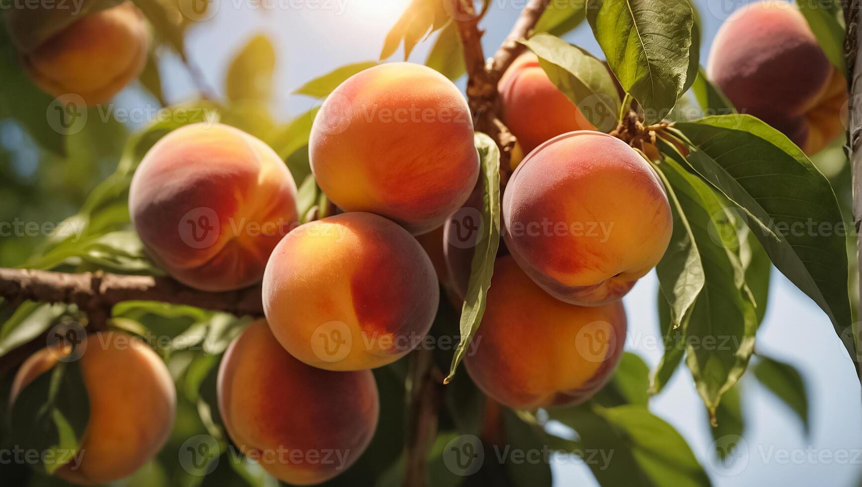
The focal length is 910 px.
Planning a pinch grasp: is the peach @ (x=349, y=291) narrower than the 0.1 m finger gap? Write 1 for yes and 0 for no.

1

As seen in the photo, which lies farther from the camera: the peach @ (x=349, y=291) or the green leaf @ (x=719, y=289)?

the green leaf

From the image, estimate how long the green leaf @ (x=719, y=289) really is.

0.116 m

